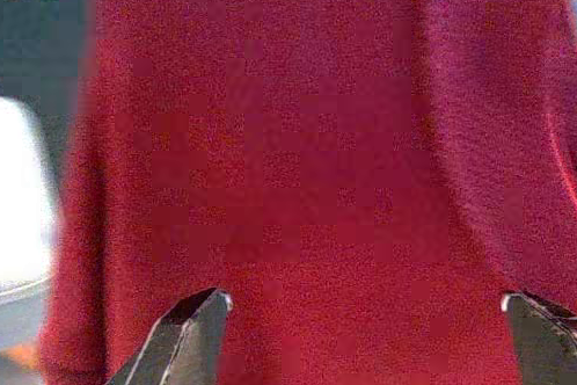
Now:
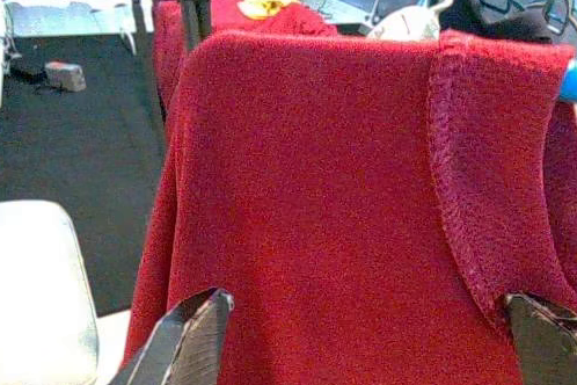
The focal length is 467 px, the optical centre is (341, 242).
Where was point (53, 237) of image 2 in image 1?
[12, 136]
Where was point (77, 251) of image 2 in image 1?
[37, 155]
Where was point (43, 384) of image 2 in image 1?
[1, 274]
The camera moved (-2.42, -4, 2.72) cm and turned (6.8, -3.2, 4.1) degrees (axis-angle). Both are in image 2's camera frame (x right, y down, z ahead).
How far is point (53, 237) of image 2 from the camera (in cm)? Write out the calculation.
Same point in image 1: (12, 136)
Lens distortion: small
With the camera's turn undone = (12, 136) rotated by (-6.8, 3.2, -4.1) degrees = (50, 217)
Disparity in y = 217 − 237 = -20 px
Pixels from centre = 217 − 242 = -25 px
Depth = (focal length × move down − pixels from centre × move ahead) ÷ disparity = (467 × (-4) − (-25) × 2.72) ÷ (-20) = (-1868 − (-68)) ÷ (-20) = -1800 ÷ (-20) = 90.0 cm
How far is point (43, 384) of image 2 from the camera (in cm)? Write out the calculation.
Same point in image 1: (1, 274)
Lens distortion: small
With the camera's turn undone = (1, 274) rotated by (-6.8, 3.2, -4.1) degrees = (39, 351)
Disparity in y = 351 − 384 = -33 px
Pixels from centre = 351 − 242 = 109 px
Depth = (focal length × move down − pixels from centre × move ahead) ÷ disparity = (467 × (-4) − 109 × 2.72) ÷ (-33) = (-1868 − 296.48) ÷ (-33) = -2164.48 ÷ (-33) = 65.6 cm
